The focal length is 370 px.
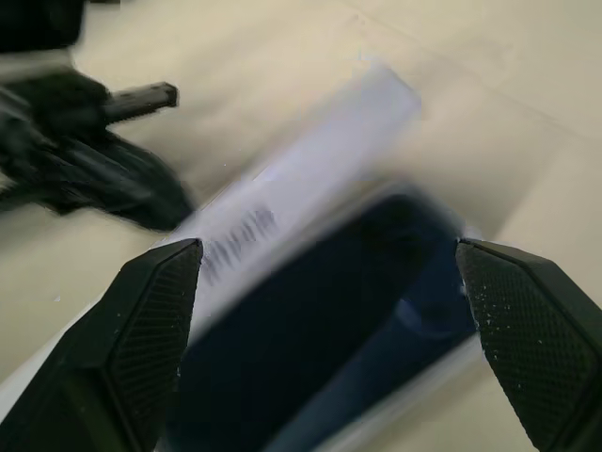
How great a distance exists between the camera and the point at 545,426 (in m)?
0.066

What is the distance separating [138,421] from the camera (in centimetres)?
6.2

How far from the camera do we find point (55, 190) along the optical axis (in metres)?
0.169

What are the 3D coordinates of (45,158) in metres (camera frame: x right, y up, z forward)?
(-0.110, 0.029, 0.161)

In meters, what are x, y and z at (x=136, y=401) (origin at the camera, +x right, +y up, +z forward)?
(-0.027, -0.029, 0.061)

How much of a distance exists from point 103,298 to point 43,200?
140 millimetres

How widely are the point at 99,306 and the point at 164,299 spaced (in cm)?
1.3

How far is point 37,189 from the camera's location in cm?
16.9

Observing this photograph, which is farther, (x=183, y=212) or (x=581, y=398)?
(x=183, y=212)

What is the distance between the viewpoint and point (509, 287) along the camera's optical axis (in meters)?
0.077

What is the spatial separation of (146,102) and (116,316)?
166 millimetres

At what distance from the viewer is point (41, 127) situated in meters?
0.157

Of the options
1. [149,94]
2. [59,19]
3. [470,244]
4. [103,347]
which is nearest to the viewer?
[103,347]

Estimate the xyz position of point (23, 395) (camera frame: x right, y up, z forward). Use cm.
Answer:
(-4.0, -2.5, 5.4)

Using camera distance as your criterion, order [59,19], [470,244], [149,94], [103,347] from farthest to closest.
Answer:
1. [149,94]
2. [59,19]
3. [470,244]
4. [103,347]

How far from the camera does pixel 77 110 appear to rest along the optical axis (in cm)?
16.3

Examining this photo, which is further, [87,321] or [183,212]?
[183,212]

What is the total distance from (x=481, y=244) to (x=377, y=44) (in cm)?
26.3

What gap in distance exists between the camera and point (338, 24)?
33.4 centimetres

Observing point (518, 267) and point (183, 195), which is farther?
point (183, 195)

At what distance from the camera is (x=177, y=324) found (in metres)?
0.081
